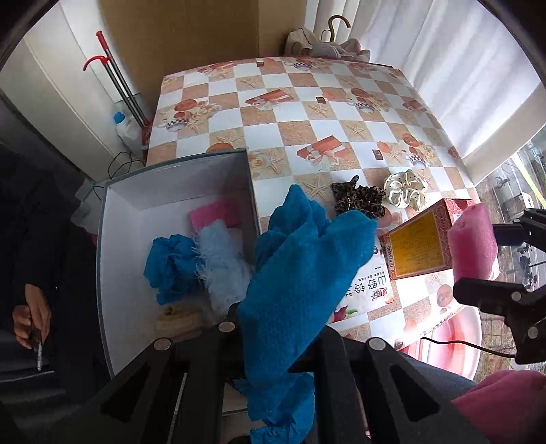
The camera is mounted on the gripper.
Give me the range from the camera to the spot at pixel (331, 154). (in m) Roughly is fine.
roughly 0.35 metres
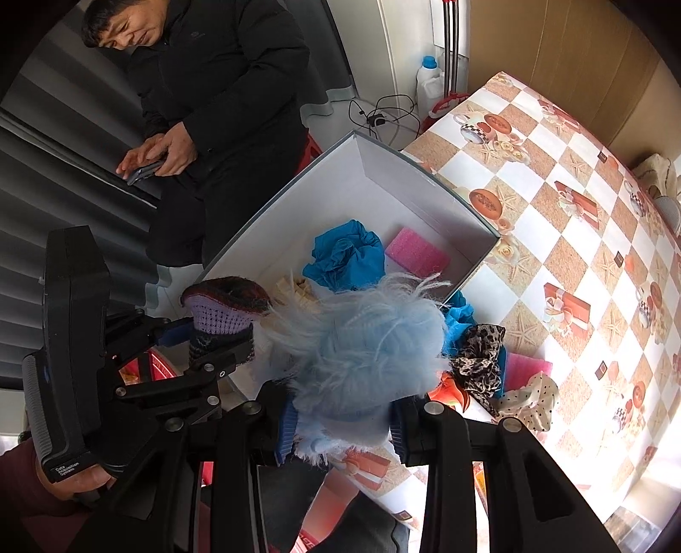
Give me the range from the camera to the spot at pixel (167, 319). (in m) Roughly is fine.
roughly 0.17 metres
